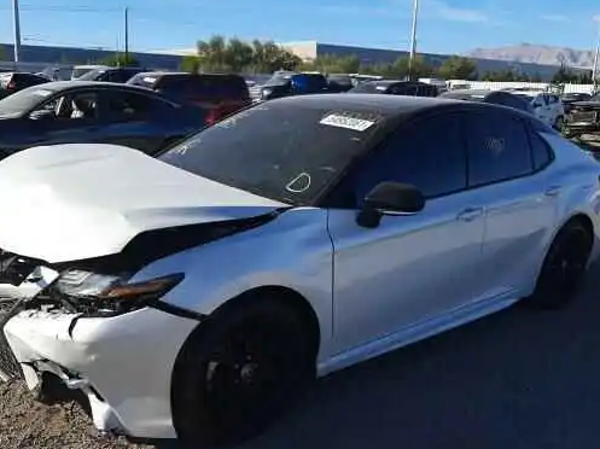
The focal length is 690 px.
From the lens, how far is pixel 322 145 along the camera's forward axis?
12.3ft

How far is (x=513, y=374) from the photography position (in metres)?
4.04

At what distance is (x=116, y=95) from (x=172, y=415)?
7043mm

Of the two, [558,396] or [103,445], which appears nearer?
[103,445]

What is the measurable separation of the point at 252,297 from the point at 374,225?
79 centimetres

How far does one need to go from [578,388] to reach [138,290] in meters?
2.63

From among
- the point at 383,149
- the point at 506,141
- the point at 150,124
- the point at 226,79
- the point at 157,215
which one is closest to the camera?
the point at 157,215

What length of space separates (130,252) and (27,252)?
0.46 meters

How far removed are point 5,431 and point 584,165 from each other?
4.32 m

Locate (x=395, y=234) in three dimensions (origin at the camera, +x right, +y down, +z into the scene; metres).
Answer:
(0.48, 0.05, 3.53)

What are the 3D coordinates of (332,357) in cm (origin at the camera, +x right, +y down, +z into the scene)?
(16, 65, 338)

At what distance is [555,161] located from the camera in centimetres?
500

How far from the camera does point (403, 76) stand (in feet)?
231

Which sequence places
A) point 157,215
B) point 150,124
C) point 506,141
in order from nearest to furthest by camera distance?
point 157,215
point 506,141
point 150,124

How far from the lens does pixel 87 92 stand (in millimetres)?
8976

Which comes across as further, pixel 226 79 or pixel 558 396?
pixel 226 79

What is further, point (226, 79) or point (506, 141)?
point (226, 79)

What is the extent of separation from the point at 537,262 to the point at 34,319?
338cm

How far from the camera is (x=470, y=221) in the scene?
4.01 m

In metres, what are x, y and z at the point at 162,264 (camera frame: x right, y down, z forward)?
(-0.55, 0.16, 2.71)

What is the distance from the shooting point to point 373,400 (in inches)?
143

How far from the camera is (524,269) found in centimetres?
464

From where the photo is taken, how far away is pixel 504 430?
341 centimetres
